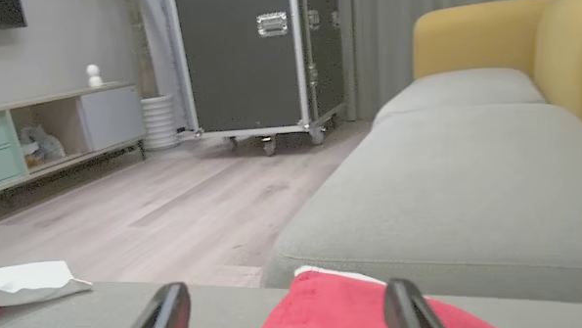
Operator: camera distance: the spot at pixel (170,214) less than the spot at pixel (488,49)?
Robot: yes
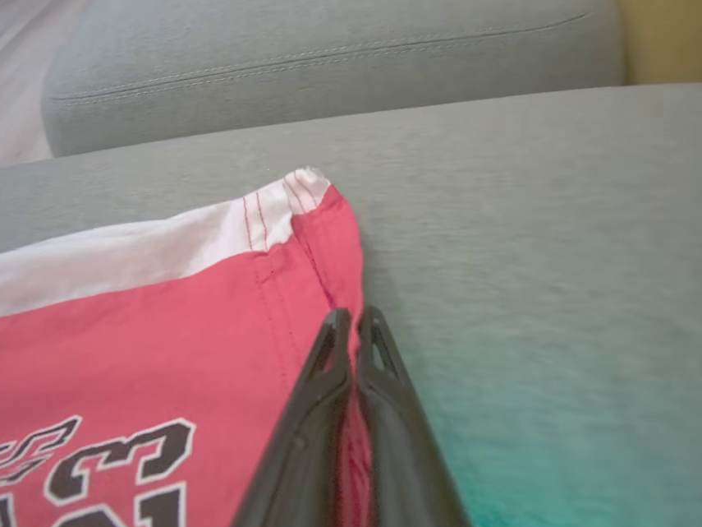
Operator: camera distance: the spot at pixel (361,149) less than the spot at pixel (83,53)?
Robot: yes
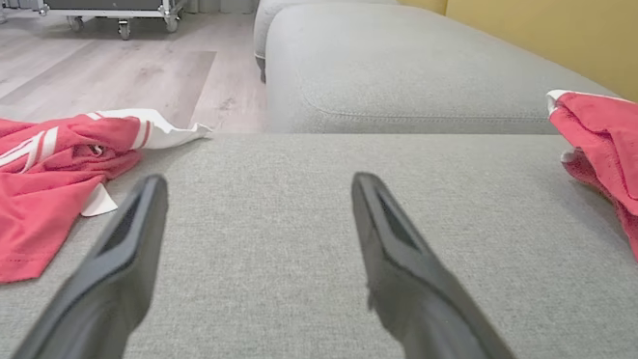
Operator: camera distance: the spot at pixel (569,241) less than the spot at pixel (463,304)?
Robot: no
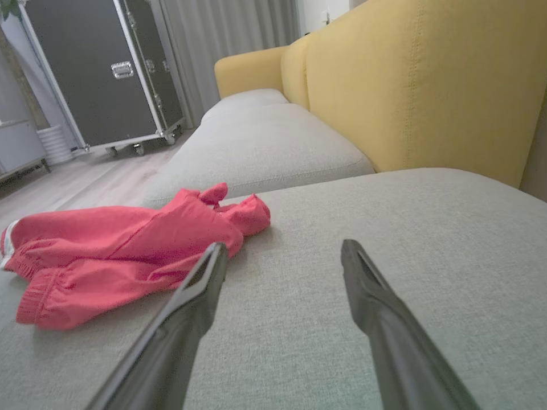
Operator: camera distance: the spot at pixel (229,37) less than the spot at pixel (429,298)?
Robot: no
